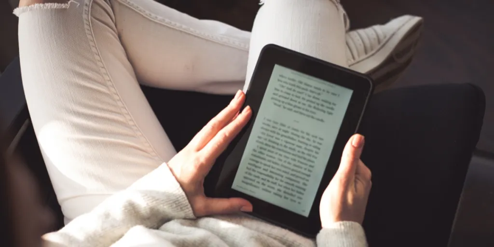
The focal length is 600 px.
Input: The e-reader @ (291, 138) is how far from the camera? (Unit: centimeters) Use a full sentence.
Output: From the lens, the e-reader @ (291, 138) is about 67.1 centimeters away.
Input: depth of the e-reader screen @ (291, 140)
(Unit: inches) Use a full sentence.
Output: The e-reader screen @ (291, 140) lies at roughly 26.4 inches from the camera.
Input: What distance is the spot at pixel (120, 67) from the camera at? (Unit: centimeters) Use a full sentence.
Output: From where the picture was taken, the spot at pixel (120, 67) is about 73.9 centimeters away.
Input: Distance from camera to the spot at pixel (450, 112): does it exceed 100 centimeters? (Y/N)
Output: N
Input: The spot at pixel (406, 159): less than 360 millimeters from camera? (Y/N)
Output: N
